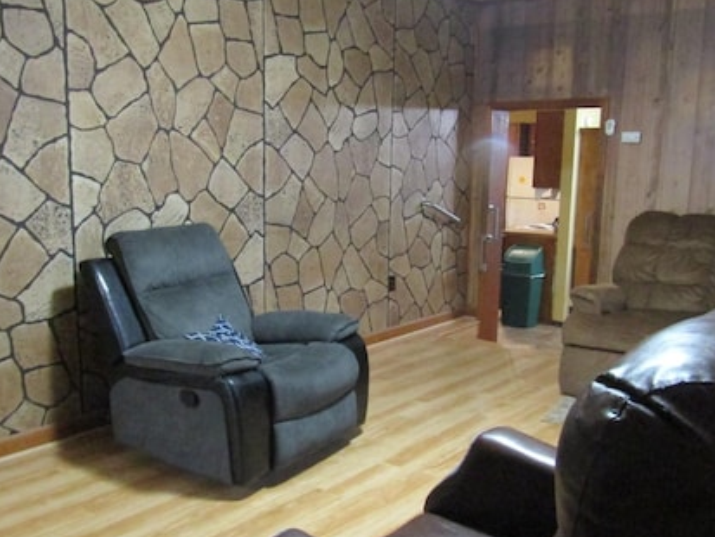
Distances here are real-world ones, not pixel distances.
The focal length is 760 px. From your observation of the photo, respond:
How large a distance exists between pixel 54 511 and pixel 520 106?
4.64 meters

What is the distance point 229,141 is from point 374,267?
1674 millimetres

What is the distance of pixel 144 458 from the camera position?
3543mm

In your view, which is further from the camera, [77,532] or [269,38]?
[269,38]

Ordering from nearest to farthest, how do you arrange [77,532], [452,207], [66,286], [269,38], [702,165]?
[77,532], [66,286], [269,38], [702,165], [452,207]

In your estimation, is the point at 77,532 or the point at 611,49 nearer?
the point at 77,532

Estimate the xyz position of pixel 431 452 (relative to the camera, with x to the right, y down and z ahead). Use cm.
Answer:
(36, 90, 371)

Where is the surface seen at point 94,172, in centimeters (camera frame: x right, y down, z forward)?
(-130, -47, 371)

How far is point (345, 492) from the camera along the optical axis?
3242 millimetres

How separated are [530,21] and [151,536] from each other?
16.0 ft

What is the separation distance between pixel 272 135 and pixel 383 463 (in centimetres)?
214

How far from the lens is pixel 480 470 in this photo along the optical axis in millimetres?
1969

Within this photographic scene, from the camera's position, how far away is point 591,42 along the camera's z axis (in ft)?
19.0

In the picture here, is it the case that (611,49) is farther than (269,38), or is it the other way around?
(611,49)

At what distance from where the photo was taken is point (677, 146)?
547cm

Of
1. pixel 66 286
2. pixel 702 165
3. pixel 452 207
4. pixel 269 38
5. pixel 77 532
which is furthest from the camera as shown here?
pixel 452 207

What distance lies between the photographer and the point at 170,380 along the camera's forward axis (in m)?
3.20

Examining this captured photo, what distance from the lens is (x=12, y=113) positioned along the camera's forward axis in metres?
3.37

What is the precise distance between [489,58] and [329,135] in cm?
196

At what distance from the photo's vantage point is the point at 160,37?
3950mm

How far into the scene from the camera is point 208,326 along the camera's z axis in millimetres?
3716

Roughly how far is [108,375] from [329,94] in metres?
2.49

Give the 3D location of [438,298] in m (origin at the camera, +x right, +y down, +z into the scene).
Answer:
(0.67, 0.25, 6.37)
